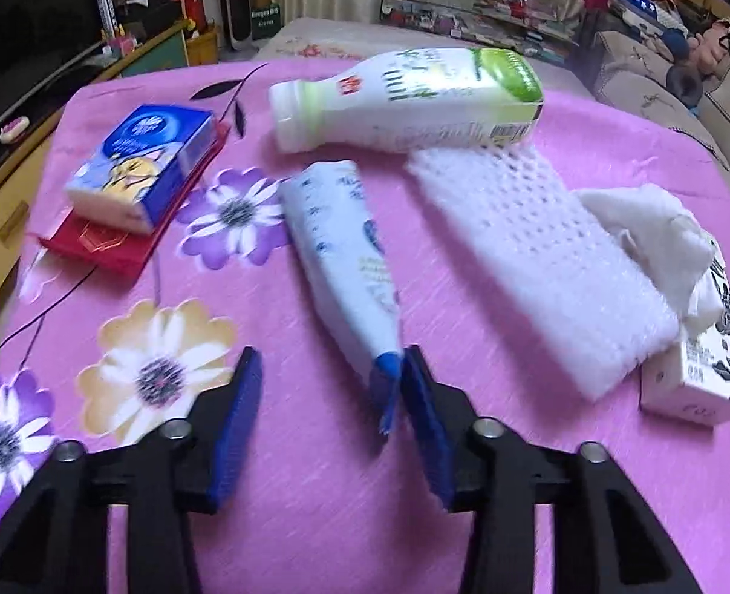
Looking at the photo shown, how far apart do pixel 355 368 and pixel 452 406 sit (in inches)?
1.69

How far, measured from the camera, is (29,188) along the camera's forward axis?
82.2 cm

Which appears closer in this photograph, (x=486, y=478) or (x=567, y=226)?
(x=486, y=478)

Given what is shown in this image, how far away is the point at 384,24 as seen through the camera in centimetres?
181.9

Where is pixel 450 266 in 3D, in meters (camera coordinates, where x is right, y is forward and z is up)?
(0.039, 0.164, 0.013)

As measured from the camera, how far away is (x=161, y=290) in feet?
0.475

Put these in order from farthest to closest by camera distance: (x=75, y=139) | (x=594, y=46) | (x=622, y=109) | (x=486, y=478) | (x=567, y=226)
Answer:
(x=594, y=46) → (x=622, y=109) → (x=75, y=139) → (x=567, y=226) → (x=486, y=478)

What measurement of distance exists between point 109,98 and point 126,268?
0.157m

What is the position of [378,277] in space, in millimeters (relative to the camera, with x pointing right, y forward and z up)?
(5, 131, 7)

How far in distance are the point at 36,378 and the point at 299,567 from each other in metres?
0.135

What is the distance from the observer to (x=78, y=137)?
0.178m

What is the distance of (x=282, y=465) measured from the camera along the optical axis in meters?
0.117

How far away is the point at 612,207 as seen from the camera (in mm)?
156

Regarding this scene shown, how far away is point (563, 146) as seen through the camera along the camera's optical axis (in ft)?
0.706

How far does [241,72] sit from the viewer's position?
20.7 centimetres

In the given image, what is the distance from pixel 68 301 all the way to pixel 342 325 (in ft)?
0.435

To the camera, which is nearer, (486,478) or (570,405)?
(486,478)

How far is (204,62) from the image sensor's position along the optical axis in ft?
5.239

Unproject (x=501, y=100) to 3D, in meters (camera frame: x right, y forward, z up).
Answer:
(0.071, 0.159, 0.096)

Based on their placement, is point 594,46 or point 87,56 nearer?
point 87,56

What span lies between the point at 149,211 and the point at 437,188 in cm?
13.4

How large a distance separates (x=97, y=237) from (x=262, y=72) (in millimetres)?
151

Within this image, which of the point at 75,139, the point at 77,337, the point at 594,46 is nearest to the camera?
the point at 77,337
